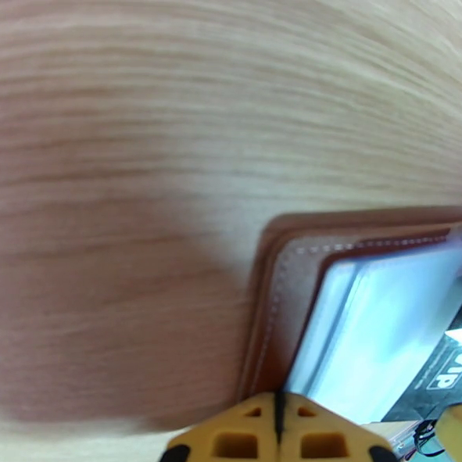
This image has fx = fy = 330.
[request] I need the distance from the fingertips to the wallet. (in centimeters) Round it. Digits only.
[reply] 5
